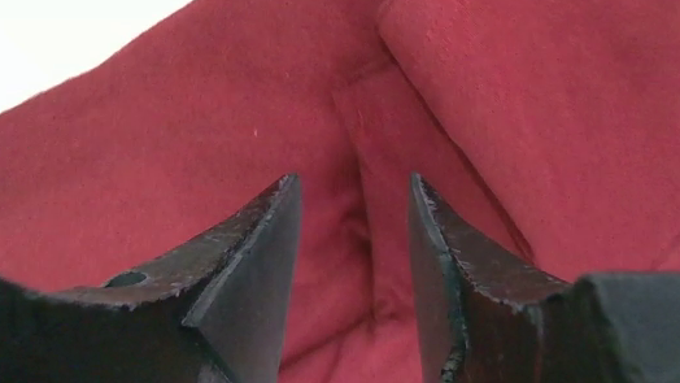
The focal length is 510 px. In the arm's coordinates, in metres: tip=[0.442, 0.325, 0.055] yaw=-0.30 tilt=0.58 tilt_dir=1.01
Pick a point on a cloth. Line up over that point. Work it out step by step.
Cloth: at (528, 21)
Spot straight below the gripper: (340, 149)
Error right in the picture ≈ 0.063 m
Error up in the picture ≈ 0.044 m
Picture right, in the arm's axes = (cos(yaw), sin(yaw)) = (cos(-0.30), sin(-0.30)) = (0.955, -0.296)
Picture up, in the arm's axes = (-sin(yaw), cos(yaw)) = (0.296, 0.955)
Move = error right × picture right + error up × picture up = 0.063 × (0.955, -0.296) + 0.044 × (0.296, 0.955) = (0.073, 0.023) m
New position = tip + move = (0.442, 0.325) + (0.073, 0.023) = (0.515, 0.348) m
Length of the move = √(0.073² + 0.023²) = 0.077 m
Lined up before the move (within 0.02 m)? 0.077 ≥ 0.02, so no
